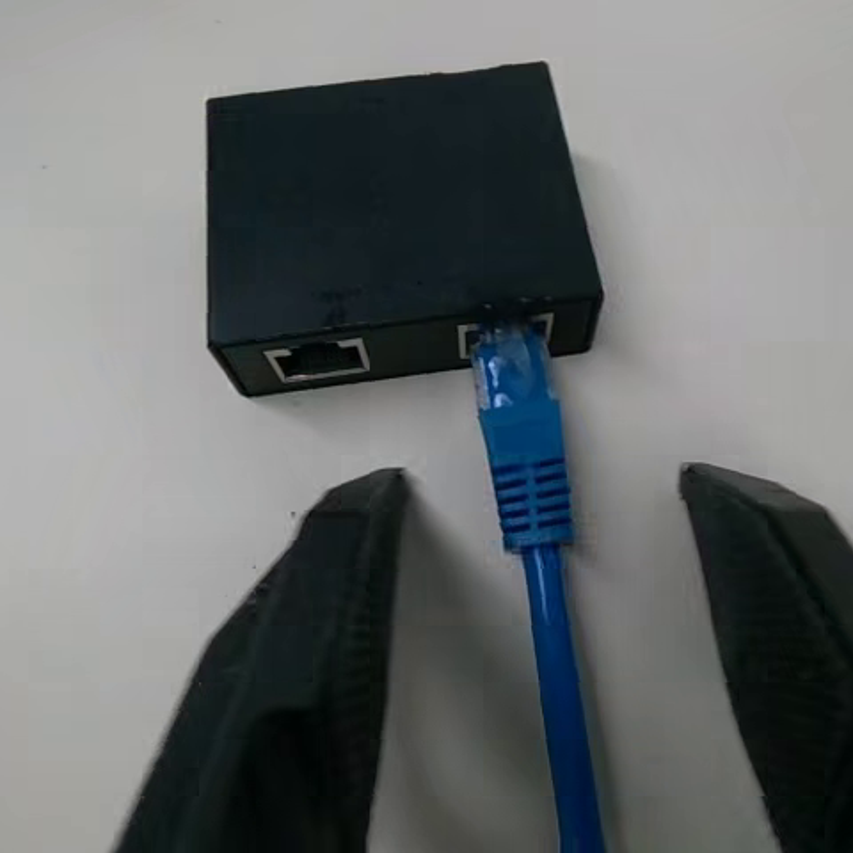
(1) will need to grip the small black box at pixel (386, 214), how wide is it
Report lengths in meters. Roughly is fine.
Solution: 0.05
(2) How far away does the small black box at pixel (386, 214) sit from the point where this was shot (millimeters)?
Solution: 102
